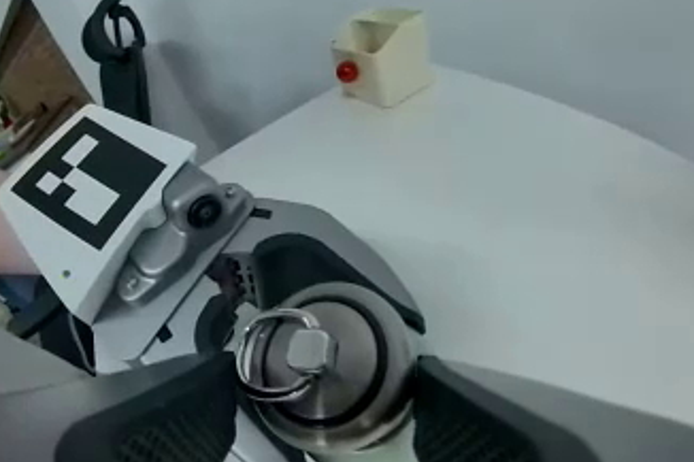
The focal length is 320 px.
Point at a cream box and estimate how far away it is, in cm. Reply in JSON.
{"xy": [384, 56], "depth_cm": 39.9}
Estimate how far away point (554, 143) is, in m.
0.314
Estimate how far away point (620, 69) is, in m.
0.459
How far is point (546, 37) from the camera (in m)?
0.502
